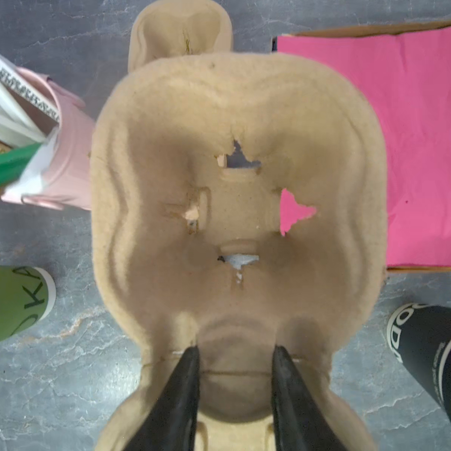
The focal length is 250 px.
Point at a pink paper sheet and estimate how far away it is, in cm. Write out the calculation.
Pixel: (429, 79)
Edge pixels: (393, 36), (413, 265)
Size in pixels = √((413 − 393)² + (265 − 36)²) = 230 px
Actual size ≈ 19.6 cm
Depth = focal length × actual size ÷ size in pixels = 250 × 19.6 ÷ 230 = 21.3 cm
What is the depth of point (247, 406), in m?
0.092
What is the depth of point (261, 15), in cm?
31.1
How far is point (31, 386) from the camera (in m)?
0.295
